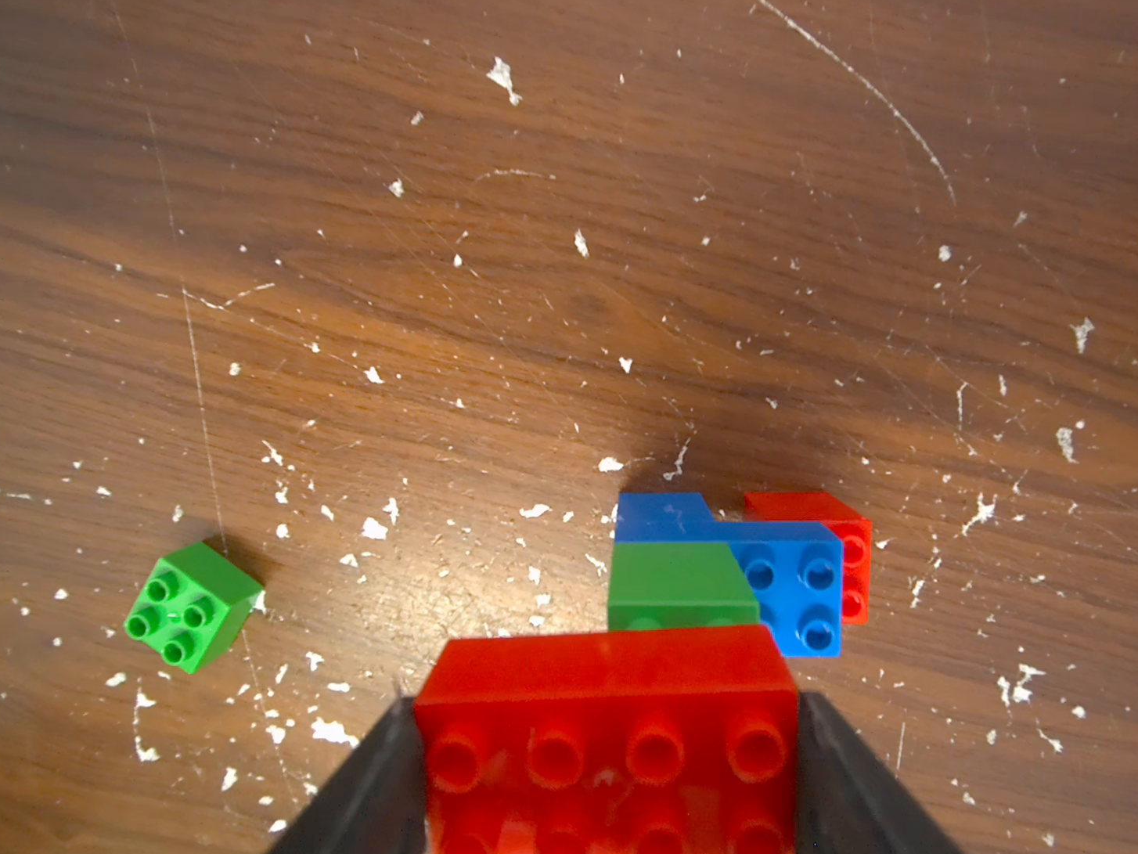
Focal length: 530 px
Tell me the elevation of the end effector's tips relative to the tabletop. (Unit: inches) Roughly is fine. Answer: 4 inches
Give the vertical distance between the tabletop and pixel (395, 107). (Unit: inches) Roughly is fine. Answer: 0 inches
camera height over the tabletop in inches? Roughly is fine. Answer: 8 inches
